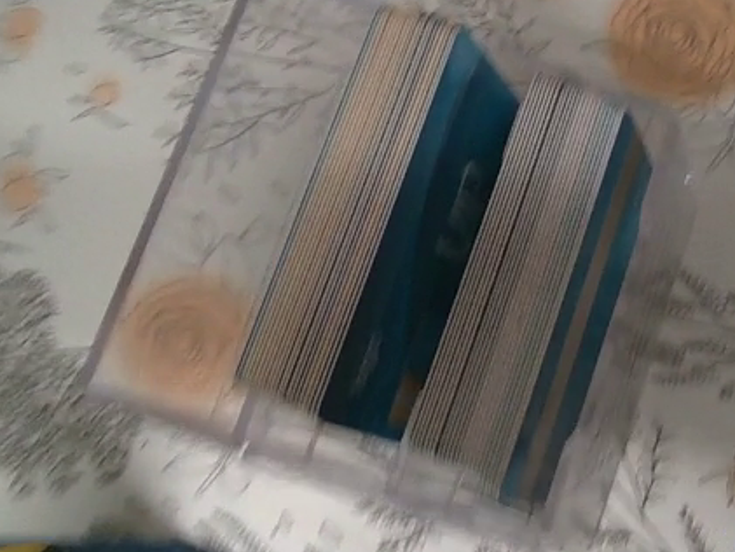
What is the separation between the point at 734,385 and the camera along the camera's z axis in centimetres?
17.8

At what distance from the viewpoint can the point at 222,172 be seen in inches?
8.47

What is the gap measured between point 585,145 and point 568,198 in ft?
0.039

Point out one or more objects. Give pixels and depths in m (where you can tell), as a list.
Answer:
- cards (358,234): 0.134 m
- clear box (173,296)

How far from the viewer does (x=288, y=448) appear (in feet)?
0.634

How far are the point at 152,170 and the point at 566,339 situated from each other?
14.2cm

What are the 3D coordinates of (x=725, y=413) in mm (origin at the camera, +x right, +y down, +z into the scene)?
(96, 37, 177)

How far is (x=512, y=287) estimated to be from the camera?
138 mm

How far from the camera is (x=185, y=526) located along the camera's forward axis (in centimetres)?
19.3

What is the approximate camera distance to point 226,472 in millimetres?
195

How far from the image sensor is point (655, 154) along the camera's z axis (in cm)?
19.5

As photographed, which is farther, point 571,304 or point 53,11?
point 53,11

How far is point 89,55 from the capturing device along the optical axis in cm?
23.2

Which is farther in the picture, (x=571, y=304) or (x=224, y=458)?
(x=224, y=458)

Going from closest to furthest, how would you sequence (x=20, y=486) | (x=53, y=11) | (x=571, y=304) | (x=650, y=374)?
1. (x=571, y=304)
2. (x=650, y=374)
3. (x=20, y=486)
4. (x=53, y=11)

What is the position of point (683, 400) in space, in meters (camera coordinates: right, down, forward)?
(0.086, 0.034, 0.180)

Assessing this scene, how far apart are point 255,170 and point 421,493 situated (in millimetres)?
108

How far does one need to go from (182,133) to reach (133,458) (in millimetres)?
101
